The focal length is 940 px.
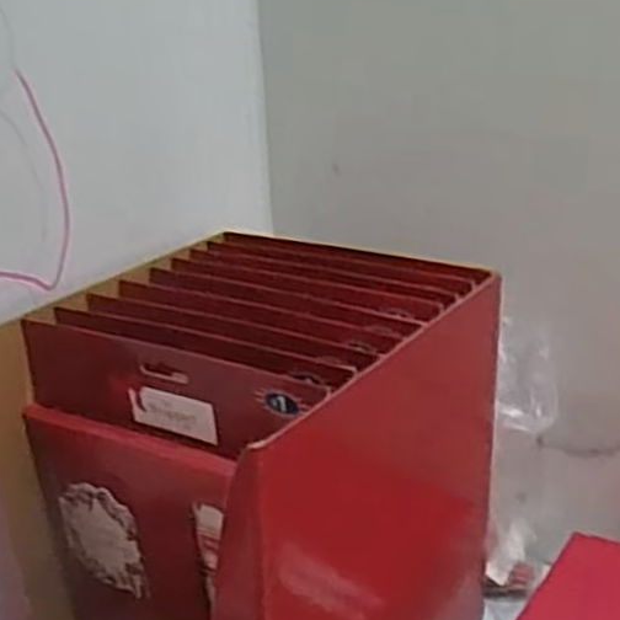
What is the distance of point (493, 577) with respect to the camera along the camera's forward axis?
625 mm

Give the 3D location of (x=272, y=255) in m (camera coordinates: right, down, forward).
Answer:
(-0.026, -0.035, 0.619)

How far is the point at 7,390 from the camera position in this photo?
0.50 metres

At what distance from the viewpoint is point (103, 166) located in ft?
1.91

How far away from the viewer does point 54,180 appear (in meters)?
0.55

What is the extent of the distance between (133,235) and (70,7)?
141mm

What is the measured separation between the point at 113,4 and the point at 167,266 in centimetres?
16.1

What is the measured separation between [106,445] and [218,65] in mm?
272

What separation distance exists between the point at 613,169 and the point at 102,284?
0.30m

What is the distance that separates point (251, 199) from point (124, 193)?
0.12 meters

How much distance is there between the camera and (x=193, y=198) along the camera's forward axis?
644mm

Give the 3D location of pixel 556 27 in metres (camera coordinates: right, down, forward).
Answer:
(0.136, -0.157, 0.559)

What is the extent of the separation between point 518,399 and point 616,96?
191mm

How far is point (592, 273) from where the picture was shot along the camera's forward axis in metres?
0.58

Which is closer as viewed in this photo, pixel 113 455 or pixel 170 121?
pixel 113 455

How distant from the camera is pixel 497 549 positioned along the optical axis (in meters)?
0.62

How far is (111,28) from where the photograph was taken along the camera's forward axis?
1.896 ft

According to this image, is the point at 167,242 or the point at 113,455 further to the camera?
the point at 167,242

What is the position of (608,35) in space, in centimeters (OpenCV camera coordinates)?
(16.1, -14.9, 54.7)

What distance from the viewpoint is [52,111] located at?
21.47 inches
